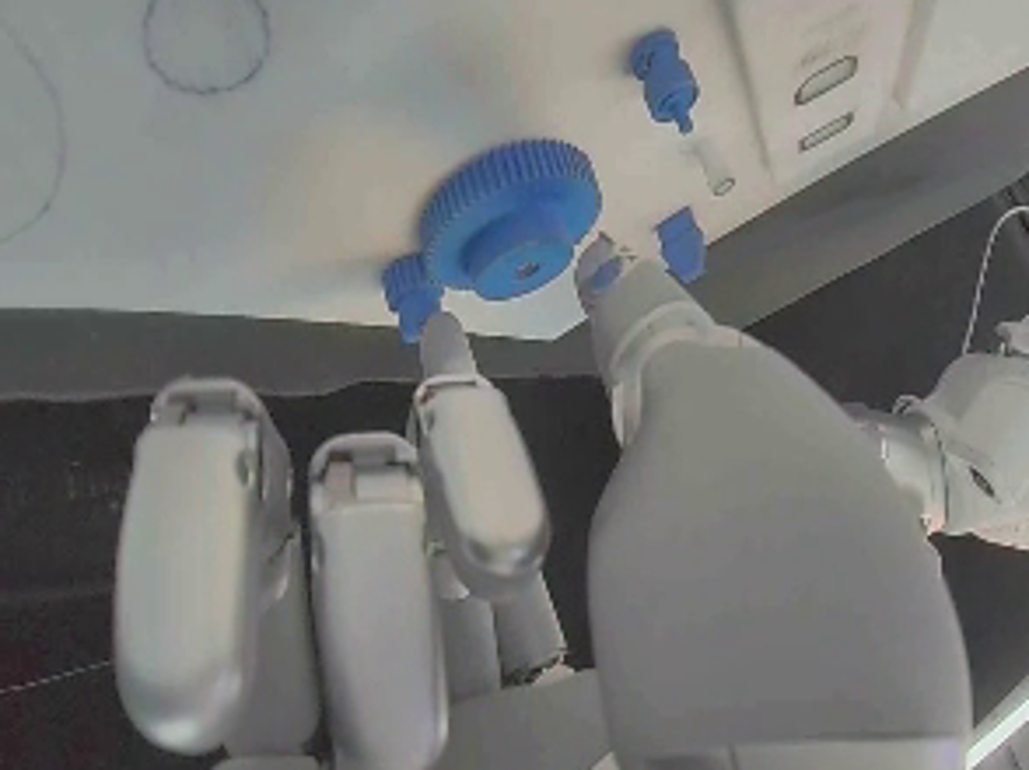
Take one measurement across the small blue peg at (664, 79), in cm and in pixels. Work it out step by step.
True size ~ 2.3 cm
Edge pixels: (645, 37), (688, 133)
Size in the image = sqrt((688 - 645)**2 + (133 - 37)**2) = 105 px
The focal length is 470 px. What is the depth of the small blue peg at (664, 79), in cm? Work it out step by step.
Distance = focal length * true size / size in the image = 470 * 2.3 / 105 = 10.3 cm
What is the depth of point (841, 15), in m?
0.105
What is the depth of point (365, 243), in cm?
13.9
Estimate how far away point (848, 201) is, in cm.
28.8
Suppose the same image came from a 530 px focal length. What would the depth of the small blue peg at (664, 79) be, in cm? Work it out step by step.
Distance = focal length * true size / size in the image = 530 * 2.3 / 105 = 11.6 cm
